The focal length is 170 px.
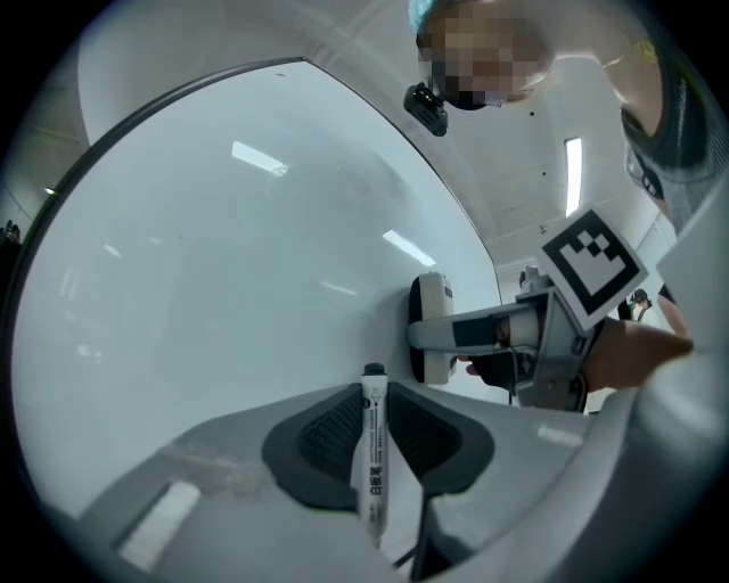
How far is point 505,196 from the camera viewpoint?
7.045 ft

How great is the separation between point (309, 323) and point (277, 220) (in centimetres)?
8.1

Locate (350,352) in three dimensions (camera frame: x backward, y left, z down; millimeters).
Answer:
(-134, 13, 48)

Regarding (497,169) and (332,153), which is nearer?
(332,153)

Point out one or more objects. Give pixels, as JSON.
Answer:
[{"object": "slim white cylindrical marker", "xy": [373, 457]}]

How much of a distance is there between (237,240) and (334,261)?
0.247 ft

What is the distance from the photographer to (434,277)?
0.538 feet

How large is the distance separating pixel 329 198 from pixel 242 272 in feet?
0.356

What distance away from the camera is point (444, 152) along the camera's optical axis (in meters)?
1.870

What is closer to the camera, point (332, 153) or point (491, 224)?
point (332, 153)

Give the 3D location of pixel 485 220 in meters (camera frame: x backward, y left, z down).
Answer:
(-2.633, -2.178, -1.335)

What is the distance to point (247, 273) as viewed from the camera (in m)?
0.095

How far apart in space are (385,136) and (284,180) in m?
0.318

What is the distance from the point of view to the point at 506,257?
3160 mm

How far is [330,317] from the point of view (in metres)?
0.130

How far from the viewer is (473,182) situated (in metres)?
2.147

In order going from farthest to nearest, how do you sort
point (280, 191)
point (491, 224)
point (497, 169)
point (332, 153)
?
point (491, 224) > point (497, 169) > point (332, 153) > point (280, 191)

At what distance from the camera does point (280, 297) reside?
10.7 centimetres
